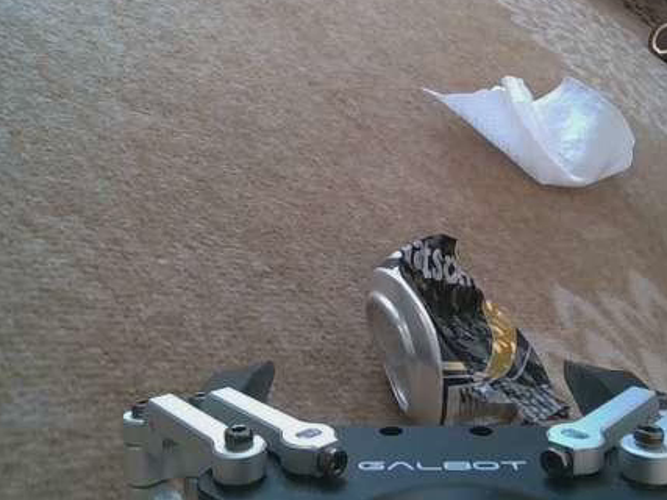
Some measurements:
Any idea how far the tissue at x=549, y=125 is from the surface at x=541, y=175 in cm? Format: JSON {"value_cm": 5.7}
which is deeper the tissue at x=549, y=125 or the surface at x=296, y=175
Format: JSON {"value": "tissue at x=549, y=125"}
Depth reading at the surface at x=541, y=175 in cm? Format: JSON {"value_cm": 44.6}
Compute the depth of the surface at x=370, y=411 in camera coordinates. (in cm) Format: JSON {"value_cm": 24.9}
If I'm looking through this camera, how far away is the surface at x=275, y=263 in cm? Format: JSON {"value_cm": 28.2}
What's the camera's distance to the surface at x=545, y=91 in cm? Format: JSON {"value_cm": 59.4}
